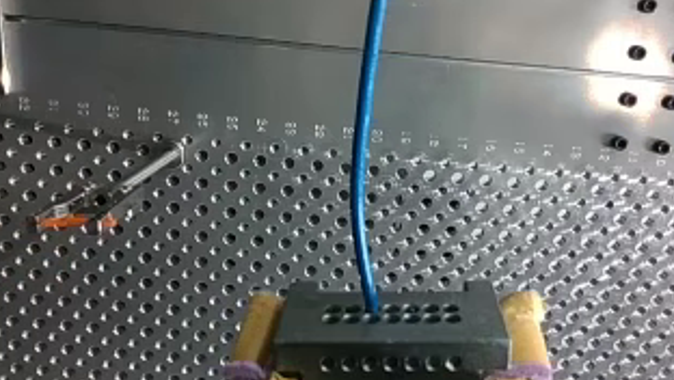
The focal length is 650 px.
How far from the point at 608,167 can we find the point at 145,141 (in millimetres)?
322

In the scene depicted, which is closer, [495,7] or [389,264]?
[495,7]

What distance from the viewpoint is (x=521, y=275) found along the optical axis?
0.471 meters

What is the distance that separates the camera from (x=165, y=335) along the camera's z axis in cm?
50.0

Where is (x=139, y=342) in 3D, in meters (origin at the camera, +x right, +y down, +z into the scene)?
(-0.150, 0.116, 0.503)

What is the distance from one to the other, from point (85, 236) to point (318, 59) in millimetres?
211

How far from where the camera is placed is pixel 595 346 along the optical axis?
0.484 meters

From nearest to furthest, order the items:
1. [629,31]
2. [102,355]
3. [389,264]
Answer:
[629,31], [389,264], [102,355]

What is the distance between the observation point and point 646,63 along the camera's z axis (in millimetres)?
427

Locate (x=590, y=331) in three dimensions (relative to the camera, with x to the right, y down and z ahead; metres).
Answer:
(0.193, 0.108, 0.479)

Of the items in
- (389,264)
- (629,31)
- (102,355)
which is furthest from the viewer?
(102,355)

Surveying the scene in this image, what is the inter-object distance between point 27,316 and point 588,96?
43.6 centimetres

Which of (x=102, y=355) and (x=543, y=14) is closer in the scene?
(x=543, y=14)

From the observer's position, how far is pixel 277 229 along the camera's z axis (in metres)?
0.473

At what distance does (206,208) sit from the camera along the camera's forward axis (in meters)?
0.477

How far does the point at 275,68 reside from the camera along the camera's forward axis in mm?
443

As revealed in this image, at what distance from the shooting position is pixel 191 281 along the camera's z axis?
48.7cm

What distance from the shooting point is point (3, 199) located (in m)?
0.479

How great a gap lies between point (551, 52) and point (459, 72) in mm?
62

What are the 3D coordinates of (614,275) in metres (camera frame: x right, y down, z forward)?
(0.205, 0.063, 0.467)

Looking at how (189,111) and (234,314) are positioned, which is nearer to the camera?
(189,111)

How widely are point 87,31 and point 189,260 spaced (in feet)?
0.551

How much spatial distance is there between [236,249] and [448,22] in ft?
0.713
